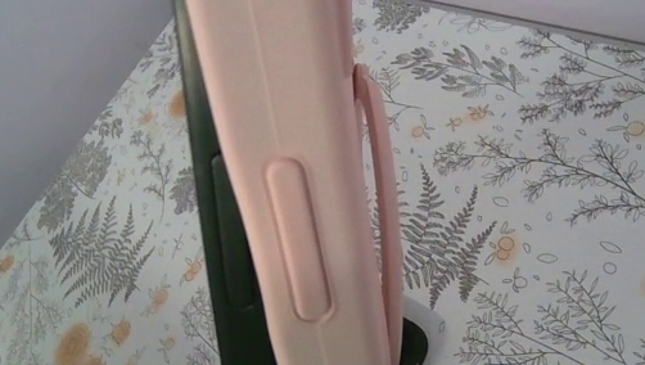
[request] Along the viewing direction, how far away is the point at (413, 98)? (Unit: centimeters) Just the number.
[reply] 38.5
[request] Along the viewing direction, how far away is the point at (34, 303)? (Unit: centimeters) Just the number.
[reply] 52.7
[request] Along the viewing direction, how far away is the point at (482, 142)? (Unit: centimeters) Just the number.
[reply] 33.6
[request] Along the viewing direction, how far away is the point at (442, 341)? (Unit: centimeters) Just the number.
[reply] 29.1
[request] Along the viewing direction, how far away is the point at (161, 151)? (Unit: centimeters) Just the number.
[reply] 52.8
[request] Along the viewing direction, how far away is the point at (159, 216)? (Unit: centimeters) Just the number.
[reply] 48.4
